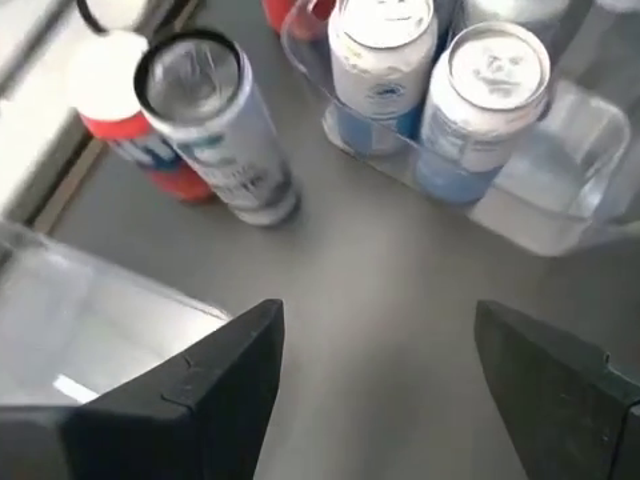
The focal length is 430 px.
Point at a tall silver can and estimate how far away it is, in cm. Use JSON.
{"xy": [200, 99], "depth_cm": 20.5}
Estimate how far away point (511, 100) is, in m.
0.227
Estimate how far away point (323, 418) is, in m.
0.312
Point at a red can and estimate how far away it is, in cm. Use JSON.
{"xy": [108, 58], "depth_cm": 25.0}
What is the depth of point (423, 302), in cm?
32.9
